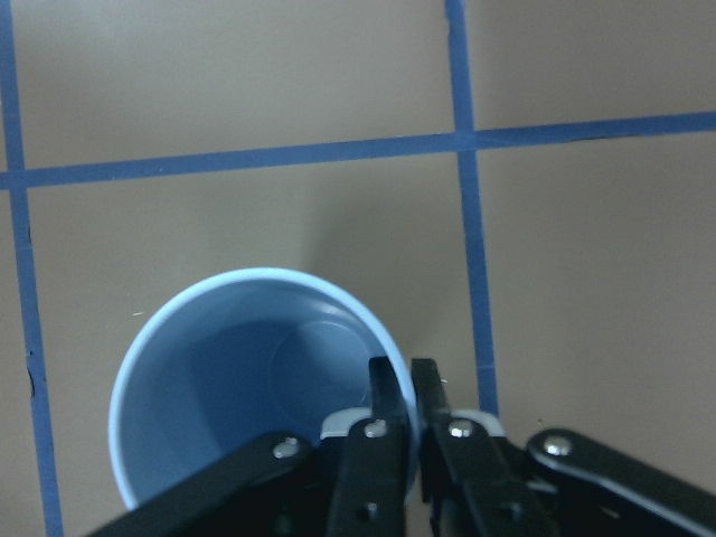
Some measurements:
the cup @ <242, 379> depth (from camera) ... 20.9 cm
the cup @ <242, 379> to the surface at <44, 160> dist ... 15.7 cm
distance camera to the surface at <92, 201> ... 25.9 cm
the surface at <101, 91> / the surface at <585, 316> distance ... 26.1 cm
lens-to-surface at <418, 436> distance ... 13.2 cm
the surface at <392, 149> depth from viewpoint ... 25.3 cm
